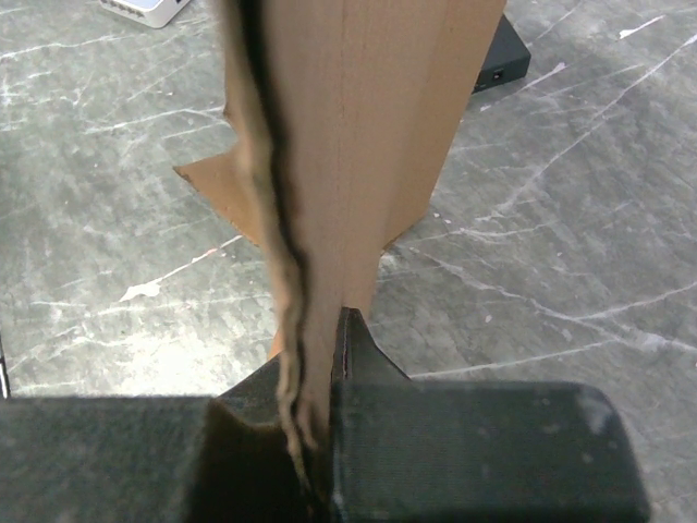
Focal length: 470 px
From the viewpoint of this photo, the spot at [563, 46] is 43.4 cm away.
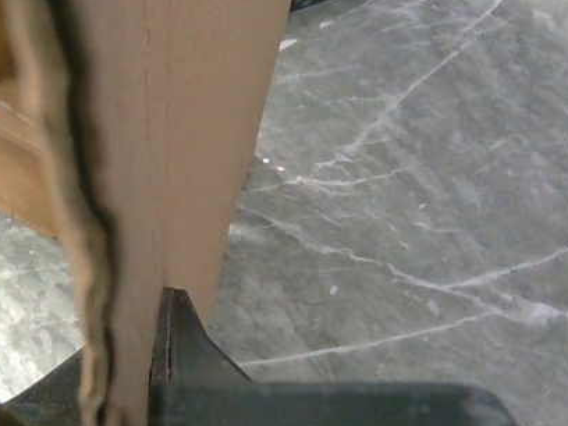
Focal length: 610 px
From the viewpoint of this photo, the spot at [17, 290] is 34.6 cm away.
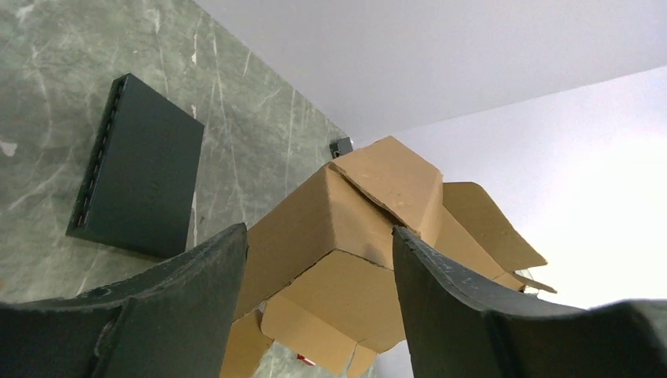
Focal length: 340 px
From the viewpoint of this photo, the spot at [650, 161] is 75.6 cm away.
